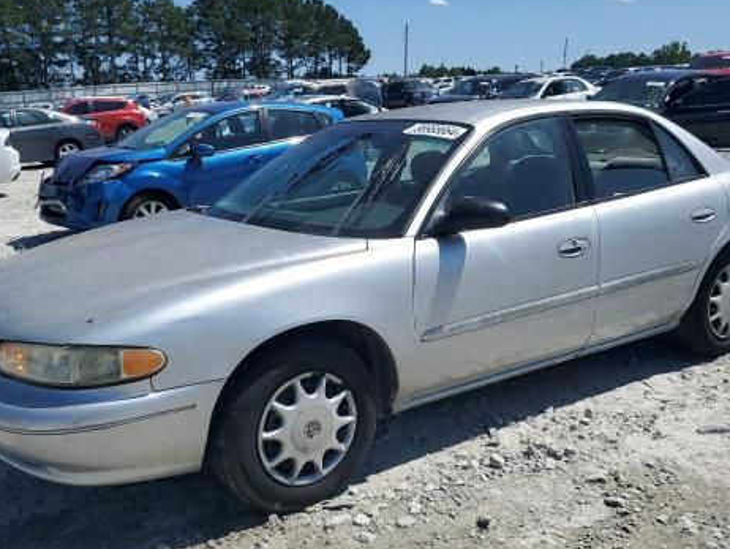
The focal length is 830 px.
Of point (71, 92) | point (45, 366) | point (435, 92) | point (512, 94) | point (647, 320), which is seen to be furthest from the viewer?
point (71, 92)

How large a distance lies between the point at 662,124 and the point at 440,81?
4556cm

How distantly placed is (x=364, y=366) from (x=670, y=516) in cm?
138

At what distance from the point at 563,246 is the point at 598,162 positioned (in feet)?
2.04

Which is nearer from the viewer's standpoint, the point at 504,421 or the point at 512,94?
the point at 504,421

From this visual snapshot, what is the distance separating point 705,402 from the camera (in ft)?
14.4

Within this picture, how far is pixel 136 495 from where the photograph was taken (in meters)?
3.60

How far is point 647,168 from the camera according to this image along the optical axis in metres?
4.56

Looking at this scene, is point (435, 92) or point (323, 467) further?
point (435, 92)

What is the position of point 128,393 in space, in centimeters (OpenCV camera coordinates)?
(-83, 42, 294)

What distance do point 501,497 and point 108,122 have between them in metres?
22.1

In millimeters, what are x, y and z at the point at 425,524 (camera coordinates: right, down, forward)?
(245, 1006, 3308)

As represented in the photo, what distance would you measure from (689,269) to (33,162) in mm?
16962

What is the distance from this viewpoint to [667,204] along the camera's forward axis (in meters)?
4.47

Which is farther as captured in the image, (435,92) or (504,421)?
(435,92)

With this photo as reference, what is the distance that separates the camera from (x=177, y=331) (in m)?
3.00

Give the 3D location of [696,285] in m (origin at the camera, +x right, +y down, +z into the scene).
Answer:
(1.86, 0.06, 4.66)

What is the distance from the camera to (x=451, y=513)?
338cm

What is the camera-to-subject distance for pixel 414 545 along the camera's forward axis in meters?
3.16

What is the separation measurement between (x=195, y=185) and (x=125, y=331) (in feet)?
20.1

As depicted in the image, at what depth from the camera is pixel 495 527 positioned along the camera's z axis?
327 centimetres

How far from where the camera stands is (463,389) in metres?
3.86

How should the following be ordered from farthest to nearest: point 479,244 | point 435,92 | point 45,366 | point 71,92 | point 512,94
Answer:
point 71,92
point 435,92
point 512,94
point 479,244
point 45,366
